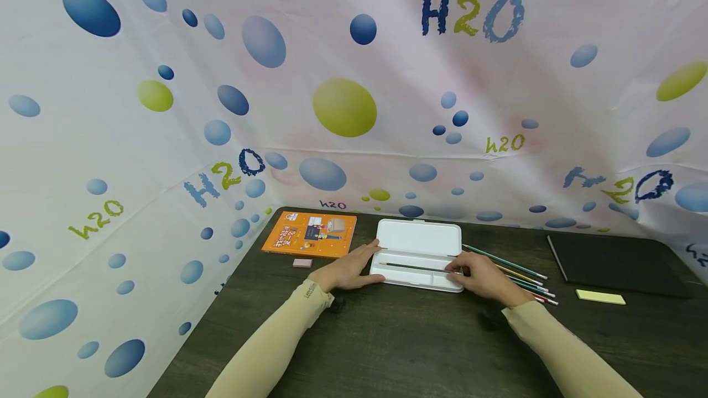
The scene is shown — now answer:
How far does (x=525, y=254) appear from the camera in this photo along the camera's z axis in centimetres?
61.7

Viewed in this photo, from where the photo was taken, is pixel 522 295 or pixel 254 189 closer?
pixel 522 295

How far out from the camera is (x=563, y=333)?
1.238 feet

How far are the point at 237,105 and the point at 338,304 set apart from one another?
19.70 inches

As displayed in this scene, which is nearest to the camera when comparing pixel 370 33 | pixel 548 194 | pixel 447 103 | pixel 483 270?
pixel 370 33

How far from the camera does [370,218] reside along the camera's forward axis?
76.6 centimetres

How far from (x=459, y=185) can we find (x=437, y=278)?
23.2 centimetres

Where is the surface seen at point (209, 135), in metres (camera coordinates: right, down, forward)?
(-0.318, -0.153, 0.568)

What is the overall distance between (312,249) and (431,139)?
403mm

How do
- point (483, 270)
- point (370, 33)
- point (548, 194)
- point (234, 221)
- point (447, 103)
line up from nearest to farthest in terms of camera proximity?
point (370, 33), point (447, 103), point (483, 270), point (548, 194), point (234, 221)

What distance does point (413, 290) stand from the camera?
1.867ft

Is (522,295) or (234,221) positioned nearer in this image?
(522,295)

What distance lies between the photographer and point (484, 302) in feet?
1.734

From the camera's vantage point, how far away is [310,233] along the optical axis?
0.701 metres

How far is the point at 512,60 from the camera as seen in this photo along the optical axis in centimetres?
38.0

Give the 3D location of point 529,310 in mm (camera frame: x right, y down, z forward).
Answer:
(277, 196, 412)

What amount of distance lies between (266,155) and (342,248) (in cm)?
31.8

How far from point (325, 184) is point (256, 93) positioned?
0.932 ft

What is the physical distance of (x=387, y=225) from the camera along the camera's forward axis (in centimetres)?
66.3

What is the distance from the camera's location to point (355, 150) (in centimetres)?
55.4

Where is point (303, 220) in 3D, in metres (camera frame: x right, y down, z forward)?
(-0.147, 0.070, 0.740)

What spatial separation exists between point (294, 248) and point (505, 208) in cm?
53.0
